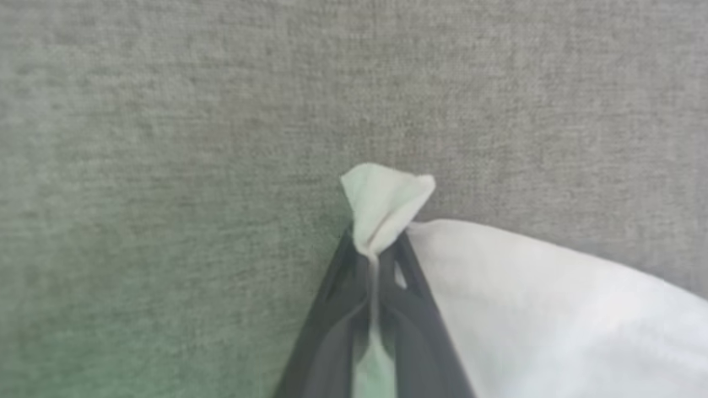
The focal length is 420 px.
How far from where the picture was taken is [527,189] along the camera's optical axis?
0.10 meters

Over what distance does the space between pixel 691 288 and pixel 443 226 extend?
8.6 cm

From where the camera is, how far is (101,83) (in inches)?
3.03

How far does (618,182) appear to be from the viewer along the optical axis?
10.1 centimetres

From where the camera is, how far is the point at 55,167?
0.08m

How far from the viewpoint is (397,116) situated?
0.09 meters

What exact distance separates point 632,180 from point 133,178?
116mm

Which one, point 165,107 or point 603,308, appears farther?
point 603,308

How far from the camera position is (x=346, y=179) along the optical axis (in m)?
0.09

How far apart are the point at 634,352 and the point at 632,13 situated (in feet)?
0.29

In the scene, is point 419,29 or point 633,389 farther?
point 633,389

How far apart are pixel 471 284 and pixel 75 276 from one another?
8.1 cm

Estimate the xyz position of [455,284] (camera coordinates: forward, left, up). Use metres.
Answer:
(0.095, -0.024, -0.020)

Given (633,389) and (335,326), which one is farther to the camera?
(633,389)

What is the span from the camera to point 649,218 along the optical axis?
0.347ft

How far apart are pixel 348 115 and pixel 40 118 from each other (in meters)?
0.06

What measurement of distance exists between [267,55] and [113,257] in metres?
0.05

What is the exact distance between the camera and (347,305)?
0.249 feet

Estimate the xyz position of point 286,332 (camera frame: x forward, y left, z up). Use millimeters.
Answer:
(92, 15, -29)

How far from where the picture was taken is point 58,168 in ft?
0.26

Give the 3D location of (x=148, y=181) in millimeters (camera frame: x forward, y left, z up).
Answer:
(81, 38, 3)
